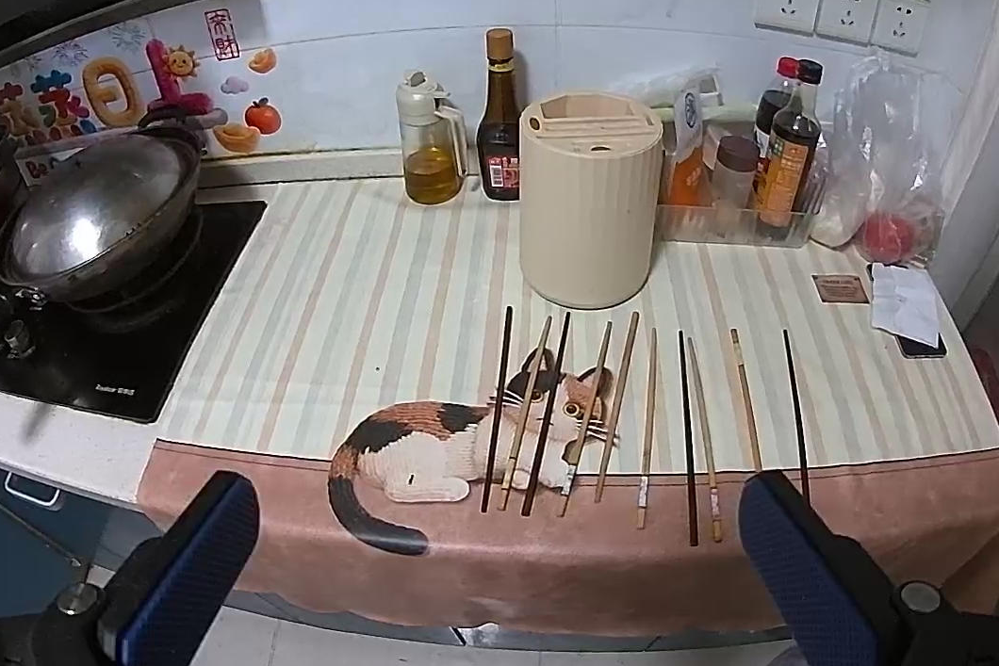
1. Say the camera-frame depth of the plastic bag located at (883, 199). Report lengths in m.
0.706 m
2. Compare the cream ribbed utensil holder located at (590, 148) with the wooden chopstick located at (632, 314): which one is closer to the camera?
The cream ribbed utensil holder
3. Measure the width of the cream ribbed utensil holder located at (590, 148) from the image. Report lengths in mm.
155 mm
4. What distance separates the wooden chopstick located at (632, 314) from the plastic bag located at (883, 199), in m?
0.436 m
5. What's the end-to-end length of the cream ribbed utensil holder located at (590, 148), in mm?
263 mm
